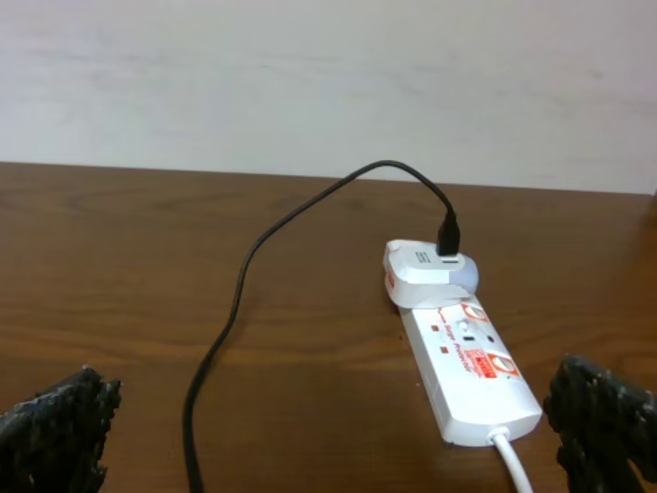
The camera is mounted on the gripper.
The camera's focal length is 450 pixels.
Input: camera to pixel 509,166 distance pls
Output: ~24.8 in
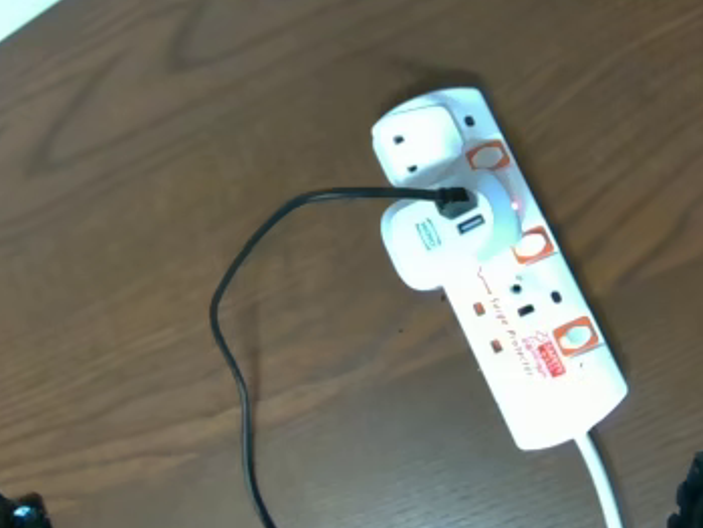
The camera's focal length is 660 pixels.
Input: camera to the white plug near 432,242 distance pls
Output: ~13.3 in
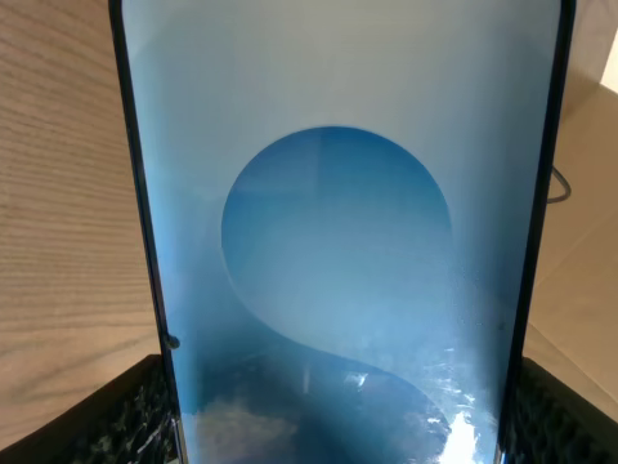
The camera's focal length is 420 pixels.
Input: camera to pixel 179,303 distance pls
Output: ~3.4 in
